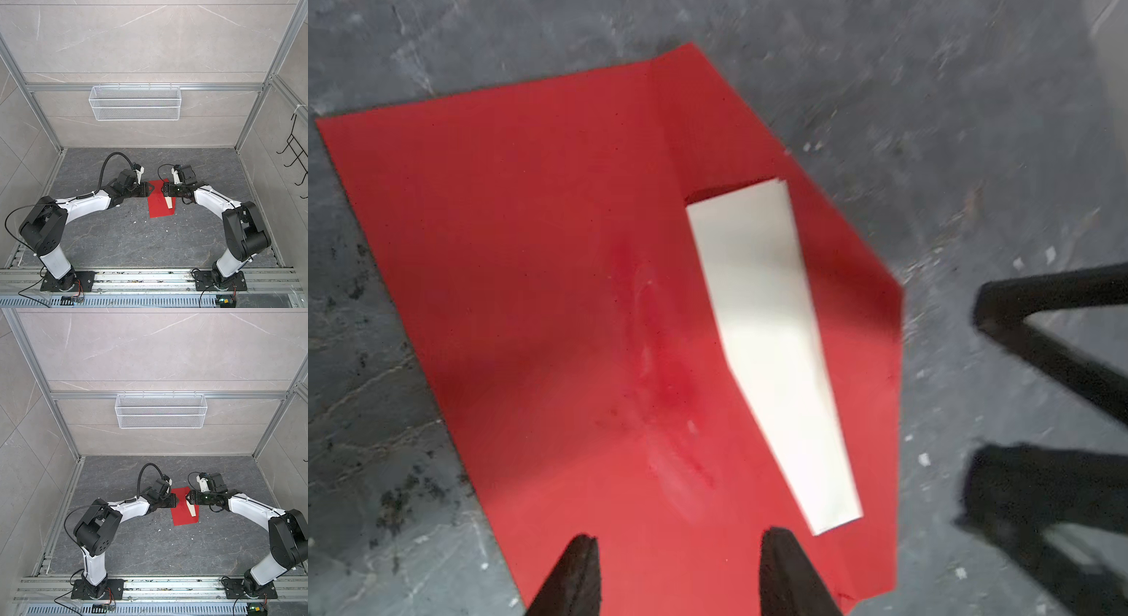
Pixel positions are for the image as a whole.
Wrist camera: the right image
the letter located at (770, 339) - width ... 4cm
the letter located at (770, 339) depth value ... 19cm
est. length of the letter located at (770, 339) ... 13cm
